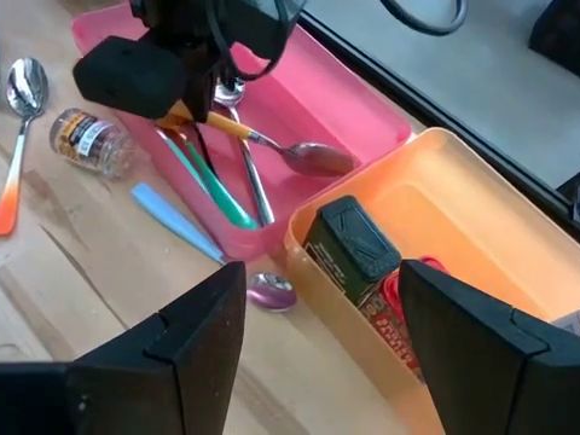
Compute the displacement from the fingertips to the small jar at [87, 139] in the end-effector frame. [m] Positive means right and down and forward. Answer: (-0.169, -0.005, +0.204)
What is the two-direction offset between the gripper axis and the orange-tipped spoon at [28, 82], in m? Positive means right and down. Answer: (-0.243, -0.044)
Determine if the end effector, advanced 0.49 metres along its pointing direction, would still be short of the orange-tipped spoon at [28, 82]. Answer: no
